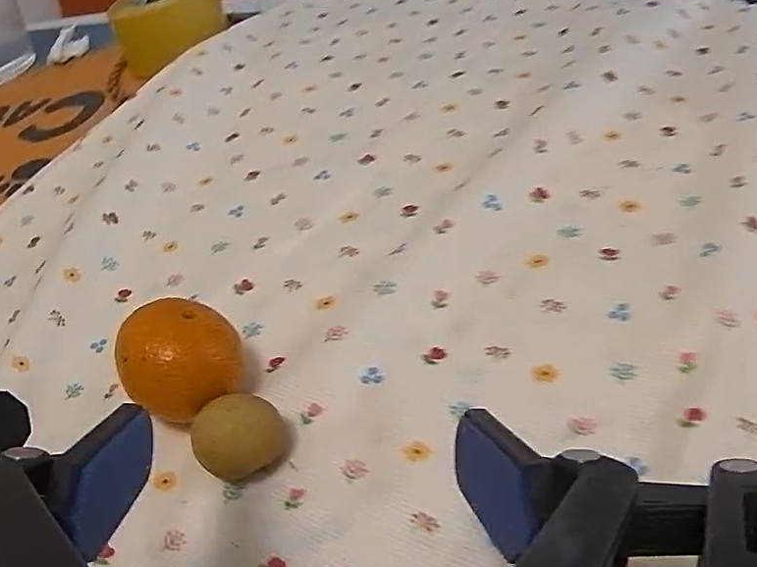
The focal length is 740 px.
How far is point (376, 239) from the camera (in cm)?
28.9
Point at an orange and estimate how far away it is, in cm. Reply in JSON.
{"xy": [179, 358], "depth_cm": 22.3}
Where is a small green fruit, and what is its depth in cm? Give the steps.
Pixel: (238, 434)
Opposite edges: (206, 404), (272, 470)
Size in pixels = sqrt((272 - 206)^2 + (470 - 404)^2) = 93 px
Actual size ≈ 2.8 cm
Distance from the camera = focal length * actual size / size in pixels = 740 * 2.8 / 93 = 22.3 cm
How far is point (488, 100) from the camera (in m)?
0.351
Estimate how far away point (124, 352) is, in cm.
23.0
